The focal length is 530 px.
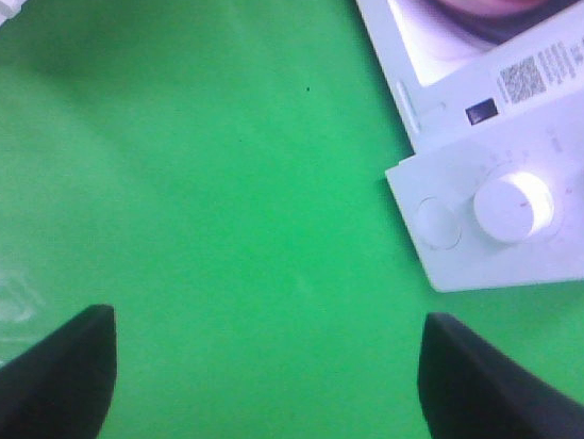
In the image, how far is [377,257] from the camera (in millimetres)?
379

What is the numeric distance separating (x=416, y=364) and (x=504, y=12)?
0.853 ft

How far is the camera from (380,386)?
0.359 m

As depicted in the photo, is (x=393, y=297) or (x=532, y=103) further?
(x=393, y=297)

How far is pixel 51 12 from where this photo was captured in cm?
29.7

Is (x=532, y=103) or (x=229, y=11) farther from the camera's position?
(x=229, y=11)

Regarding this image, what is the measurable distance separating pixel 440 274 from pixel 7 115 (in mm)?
282

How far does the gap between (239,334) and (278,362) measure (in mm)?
31

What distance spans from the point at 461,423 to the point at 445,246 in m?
0.255

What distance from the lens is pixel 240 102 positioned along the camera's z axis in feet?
1.140

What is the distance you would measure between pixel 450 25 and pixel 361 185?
0.452 feet

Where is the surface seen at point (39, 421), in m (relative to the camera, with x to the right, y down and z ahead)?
(-0.035, 0.028, 0.073)

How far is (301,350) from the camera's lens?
13.21 inches

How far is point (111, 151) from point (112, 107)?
0.089 ft

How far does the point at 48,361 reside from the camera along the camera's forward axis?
3.30 inches

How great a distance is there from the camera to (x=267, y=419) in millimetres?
316

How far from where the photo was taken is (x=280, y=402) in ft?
1.055

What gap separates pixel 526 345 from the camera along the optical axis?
17.15 inches

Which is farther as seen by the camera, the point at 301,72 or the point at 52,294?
the point at 301,72

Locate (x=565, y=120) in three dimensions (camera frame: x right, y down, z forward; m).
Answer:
(0.133, -0.048, 0.264)

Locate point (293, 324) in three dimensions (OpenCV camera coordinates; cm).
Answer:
(0.1, 6.6, 33.6)
